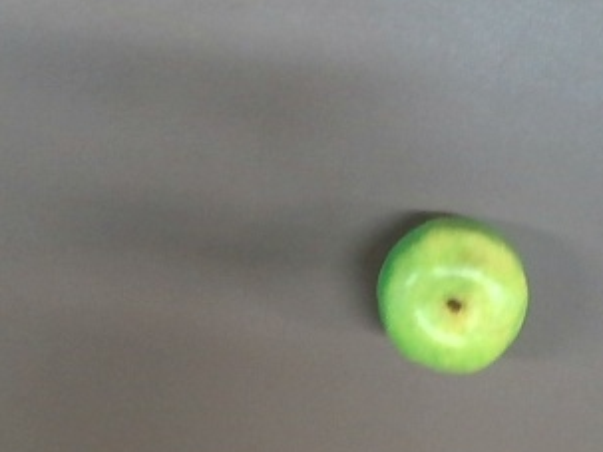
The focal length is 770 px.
How far off is the apple at (x=450, y=297) from whoever took this picture?
Answer: 38.9cm
The surface at (x=68, y=206) is it farther from camera than the surface at (x=383, y=293)? Answer yes or no.
Answer: Yes
The surface at (x=401, y=194) — depth?
Answer: 44.2cm
Tell me the distance between the camera and the surface at (x=480, y=208).
Answer: 43.8cm
How far is the surface at (x=134, y=102) from me, looking through this camera?
Answer: 45.1cm
Estimate the distance from the camera to the surface at (x=410, y=407).
Answer: 47.3cm
please estimate depth for the surface at (x=562, y=425)
Answer: 46.2cm
